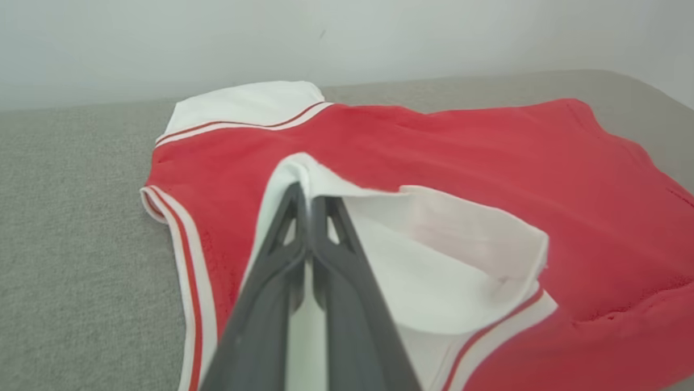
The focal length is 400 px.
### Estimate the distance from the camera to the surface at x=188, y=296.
About 19.6 centimeters from the camera.

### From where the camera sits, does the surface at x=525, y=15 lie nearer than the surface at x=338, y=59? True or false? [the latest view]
false

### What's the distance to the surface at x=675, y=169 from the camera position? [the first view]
Approximately 42.4 centimeters.

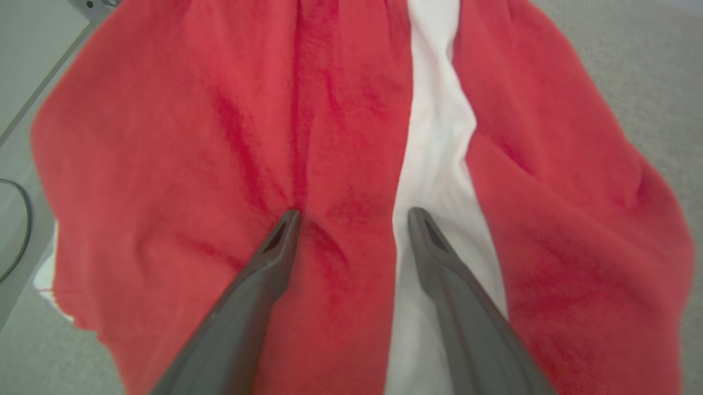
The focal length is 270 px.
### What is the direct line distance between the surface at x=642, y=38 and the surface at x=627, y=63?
I get 2.3 centimeters.

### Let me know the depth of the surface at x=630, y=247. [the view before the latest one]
Somewhere near 30.7 centimeters.

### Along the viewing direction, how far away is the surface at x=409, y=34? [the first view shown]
About 58.0 centimeters.

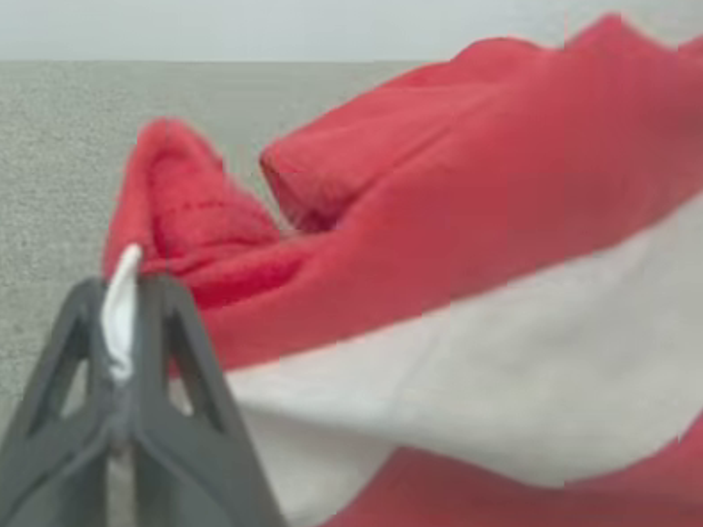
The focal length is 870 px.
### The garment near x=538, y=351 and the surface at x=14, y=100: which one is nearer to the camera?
The garment near x=538, y=351, it seems.

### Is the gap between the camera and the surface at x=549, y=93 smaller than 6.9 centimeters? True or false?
false

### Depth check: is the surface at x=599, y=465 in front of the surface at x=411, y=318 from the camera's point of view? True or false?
false

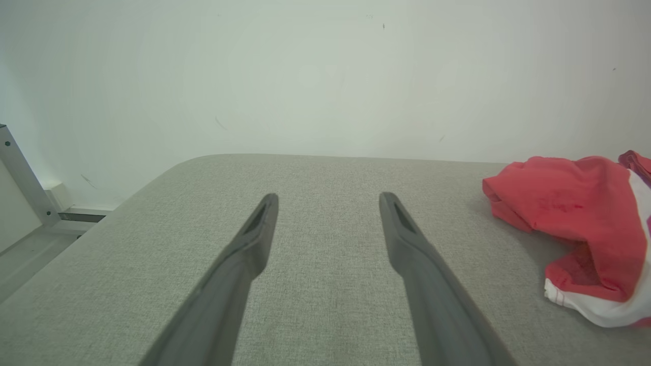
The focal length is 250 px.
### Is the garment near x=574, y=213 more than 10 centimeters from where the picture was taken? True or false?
true

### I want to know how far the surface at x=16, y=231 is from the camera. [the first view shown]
20.4 centimeters, roughly.

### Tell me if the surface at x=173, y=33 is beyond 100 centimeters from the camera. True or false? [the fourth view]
false

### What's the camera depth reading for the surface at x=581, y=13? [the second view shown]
Depth: 12.4 centimeters.

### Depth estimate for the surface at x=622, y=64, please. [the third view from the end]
About 11.4 centimeters.

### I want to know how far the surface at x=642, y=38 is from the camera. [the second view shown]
Maybe 12.0 centimeters.

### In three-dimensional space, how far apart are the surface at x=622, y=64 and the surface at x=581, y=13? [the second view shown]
Just about 3.4 centimeters.

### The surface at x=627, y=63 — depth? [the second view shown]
The surface at x=627, y=63 sits about 11.5 centimeters away.

